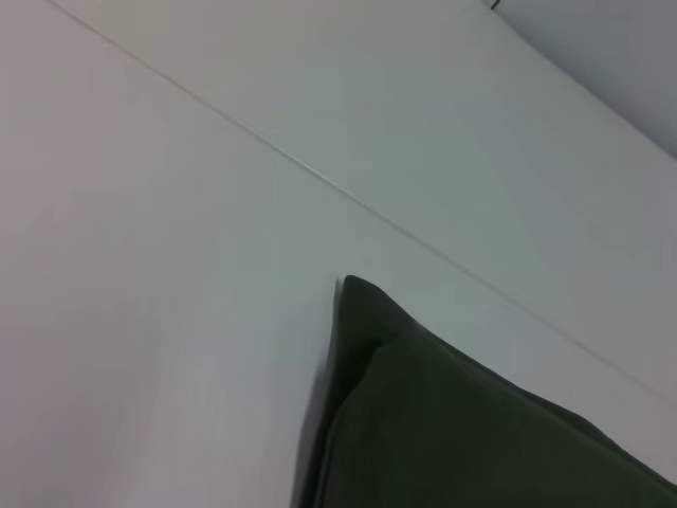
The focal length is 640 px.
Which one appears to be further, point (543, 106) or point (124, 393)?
point (543, 106)

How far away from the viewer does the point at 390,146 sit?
1.385ft

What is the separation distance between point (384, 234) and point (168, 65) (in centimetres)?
14.2

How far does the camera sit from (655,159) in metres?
0.855

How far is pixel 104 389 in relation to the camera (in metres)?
0.196

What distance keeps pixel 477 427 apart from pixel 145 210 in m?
0.164

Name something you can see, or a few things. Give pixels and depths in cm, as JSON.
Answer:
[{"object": "shirt", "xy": [476, 424], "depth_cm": 27.5}]

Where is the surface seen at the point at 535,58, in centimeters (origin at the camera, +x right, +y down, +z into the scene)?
(26.1, -25.6, 83.1)

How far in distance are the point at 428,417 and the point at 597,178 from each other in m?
0.470

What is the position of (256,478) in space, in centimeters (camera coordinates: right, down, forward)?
(-2.4, 7.0, 20.6)

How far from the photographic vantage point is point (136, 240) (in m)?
0.242

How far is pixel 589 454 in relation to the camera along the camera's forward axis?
30.4 centimetres

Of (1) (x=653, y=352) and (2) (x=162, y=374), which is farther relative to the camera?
(1) (x=653, y=352)

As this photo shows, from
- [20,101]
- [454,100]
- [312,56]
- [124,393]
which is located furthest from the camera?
[454,100]

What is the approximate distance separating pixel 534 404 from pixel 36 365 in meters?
0.224

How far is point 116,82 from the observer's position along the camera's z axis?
29.8cm

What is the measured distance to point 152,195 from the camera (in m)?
0.263

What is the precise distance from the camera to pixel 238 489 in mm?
201
